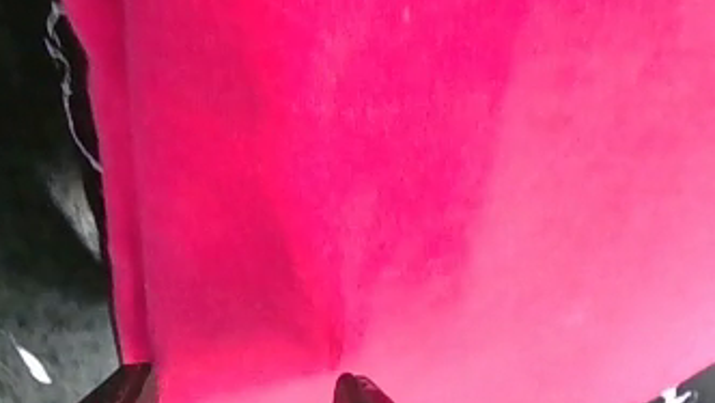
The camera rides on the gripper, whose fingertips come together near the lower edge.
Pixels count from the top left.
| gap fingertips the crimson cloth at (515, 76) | 7cm |
